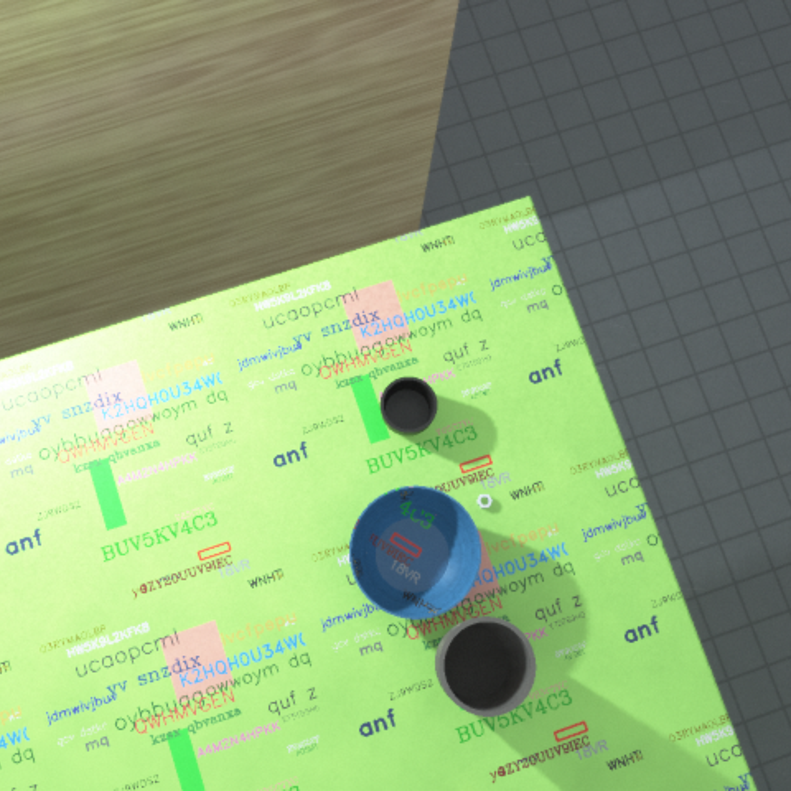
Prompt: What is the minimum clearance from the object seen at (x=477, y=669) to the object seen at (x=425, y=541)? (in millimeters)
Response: 11

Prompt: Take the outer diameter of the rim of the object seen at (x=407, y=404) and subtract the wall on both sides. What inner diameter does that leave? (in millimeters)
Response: 37

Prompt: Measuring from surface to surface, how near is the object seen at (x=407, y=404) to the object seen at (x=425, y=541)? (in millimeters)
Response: 41

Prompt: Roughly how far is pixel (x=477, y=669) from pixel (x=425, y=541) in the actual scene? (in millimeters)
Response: 97

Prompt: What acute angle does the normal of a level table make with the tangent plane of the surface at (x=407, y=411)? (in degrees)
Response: 90

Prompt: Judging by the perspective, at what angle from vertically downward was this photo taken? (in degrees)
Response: 12

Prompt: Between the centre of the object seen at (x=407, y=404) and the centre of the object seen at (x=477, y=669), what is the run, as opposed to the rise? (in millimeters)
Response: 188

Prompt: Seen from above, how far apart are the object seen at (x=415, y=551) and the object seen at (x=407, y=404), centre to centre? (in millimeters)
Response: 107

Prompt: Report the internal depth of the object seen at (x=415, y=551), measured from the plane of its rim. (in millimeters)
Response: 38

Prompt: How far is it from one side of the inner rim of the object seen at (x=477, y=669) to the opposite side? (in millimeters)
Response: 56

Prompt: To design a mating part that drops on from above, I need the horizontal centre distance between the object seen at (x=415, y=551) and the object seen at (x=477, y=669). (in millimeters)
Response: 87

